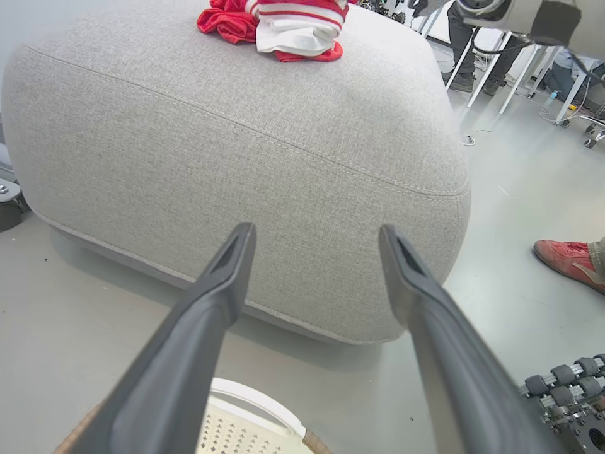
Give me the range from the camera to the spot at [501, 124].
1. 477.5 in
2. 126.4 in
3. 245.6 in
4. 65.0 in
4.
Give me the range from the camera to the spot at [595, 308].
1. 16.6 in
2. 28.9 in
2.
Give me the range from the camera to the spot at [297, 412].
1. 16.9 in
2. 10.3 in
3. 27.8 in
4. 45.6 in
1.
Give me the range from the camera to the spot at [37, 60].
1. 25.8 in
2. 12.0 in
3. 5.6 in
2.
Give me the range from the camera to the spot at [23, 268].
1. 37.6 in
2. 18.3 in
2.
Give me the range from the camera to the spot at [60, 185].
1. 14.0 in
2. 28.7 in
1.
